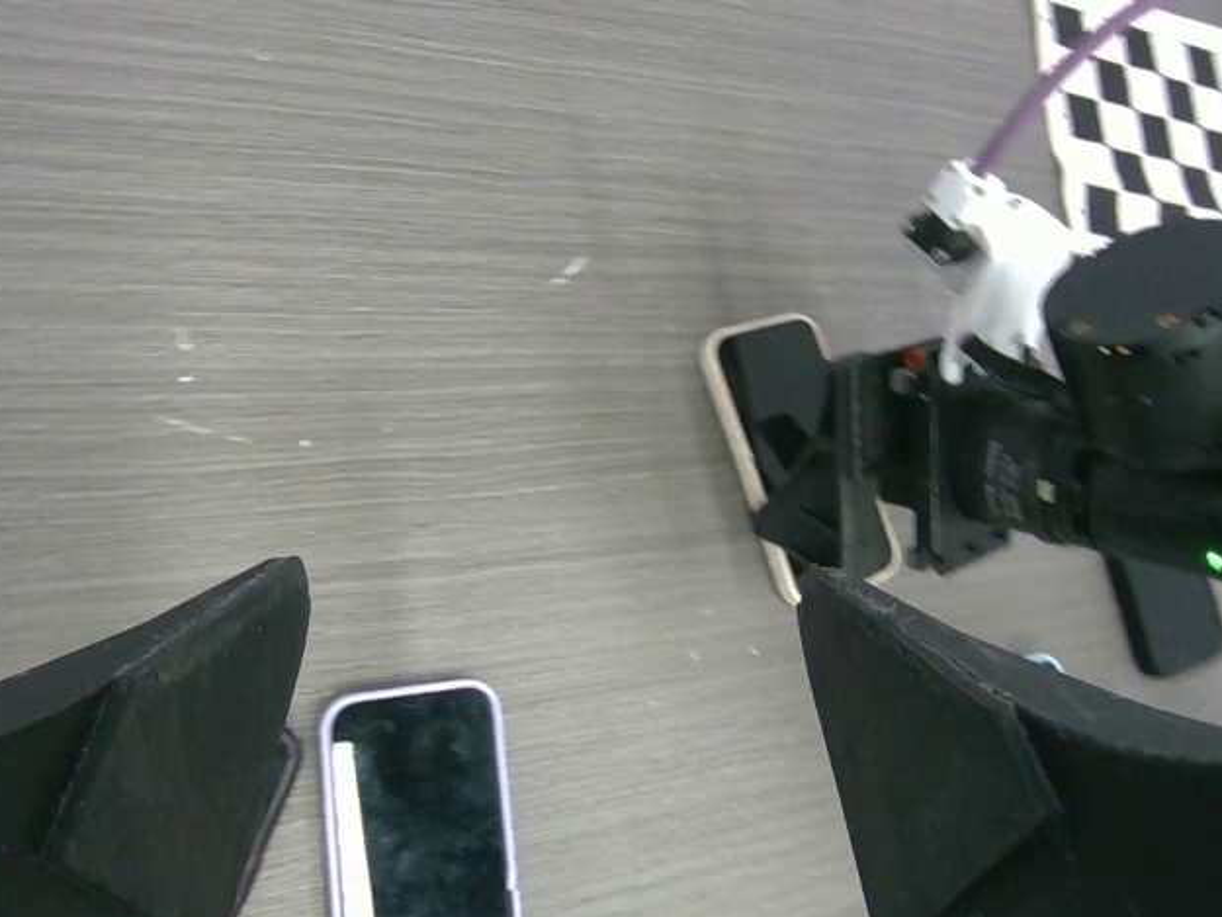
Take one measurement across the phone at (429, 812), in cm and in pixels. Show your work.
Physical size: about 7.7 cm
Opposite edges: (326, 819), (511, 807)
Apparent size = sqrt((511 - 326)^2 + (819 - 807)^2) = 185 px
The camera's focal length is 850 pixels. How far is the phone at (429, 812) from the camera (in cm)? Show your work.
Distance = focal length * physical size / apparent size = 850 * 7.7 / 185 = 35.4 cm
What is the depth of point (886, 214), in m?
0.520
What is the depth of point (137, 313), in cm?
35.7
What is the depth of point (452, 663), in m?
0.375
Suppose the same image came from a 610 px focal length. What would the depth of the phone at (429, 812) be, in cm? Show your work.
Distance = focal length * physical size / apparent size = 610 * 7.7 / 185 = 25.4 cm
